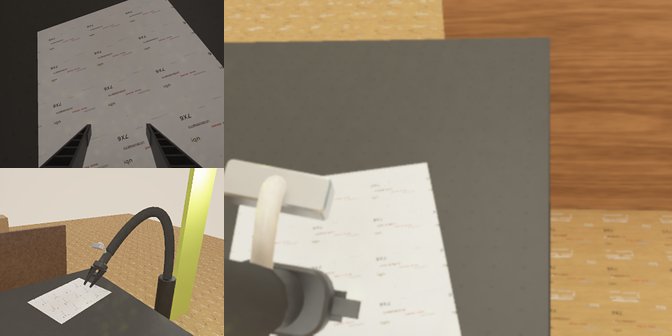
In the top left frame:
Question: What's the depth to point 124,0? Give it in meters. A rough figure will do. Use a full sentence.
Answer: Point 124,0 lies at roughly 0.33 m from the camera.

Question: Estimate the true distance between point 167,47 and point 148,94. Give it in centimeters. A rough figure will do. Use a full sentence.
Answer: Point 167,47 and point 148,94 sit about 7 cm from each other.

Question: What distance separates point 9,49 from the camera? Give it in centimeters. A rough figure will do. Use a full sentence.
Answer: The camera is separated from point 9,49 by 32 cm.

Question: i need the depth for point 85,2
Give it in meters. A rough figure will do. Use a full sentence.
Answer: Relative to the camera, point 85,2 sits at a depth of 0.35 m.

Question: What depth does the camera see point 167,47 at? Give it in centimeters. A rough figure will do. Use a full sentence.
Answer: In this image, the depth of point 167,47 is roughly 25 cm.

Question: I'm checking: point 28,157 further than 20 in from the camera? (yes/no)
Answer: No

